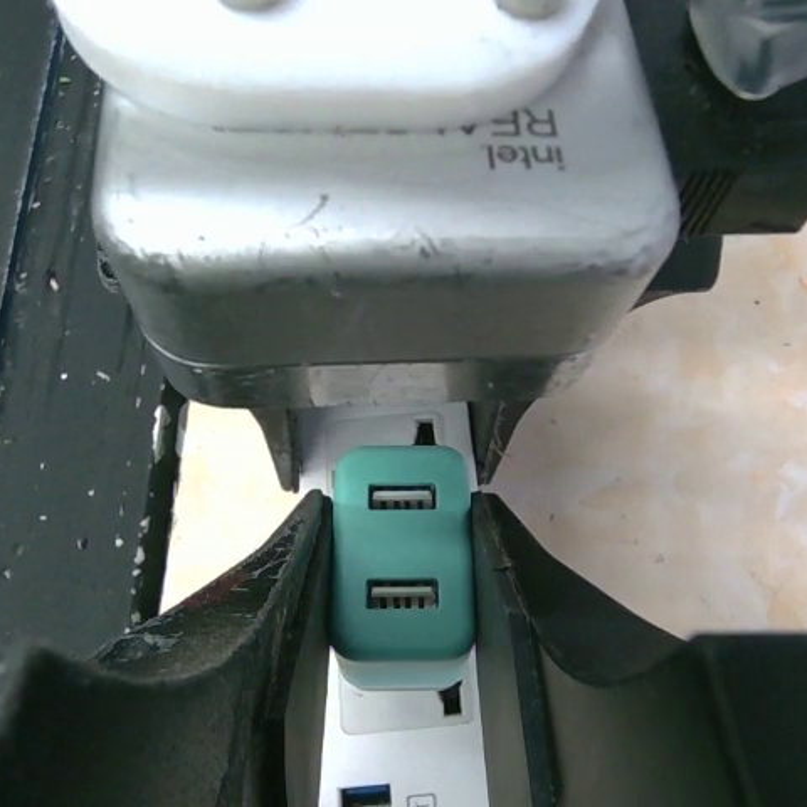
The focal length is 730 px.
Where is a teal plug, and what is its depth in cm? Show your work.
Pixel: (402, 567)
Edge pixels: (403, 448), (403, 661)
Size in pixels = 661 − 448 = 213 px
Physical size ≈ 3.8 cm
Distance = focal length × physical size ÷ size in pixels = 730 × 3.8 ÷ 213 = 13.0 cm
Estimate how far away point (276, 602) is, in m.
0.088
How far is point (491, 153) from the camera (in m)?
0.048
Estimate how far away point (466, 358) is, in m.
0.061
